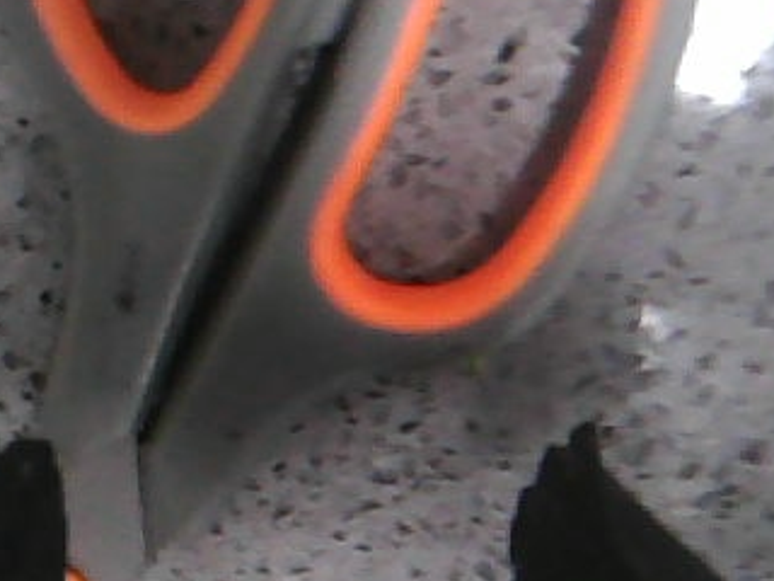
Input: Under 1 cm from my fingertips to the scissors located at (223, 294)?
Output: No.
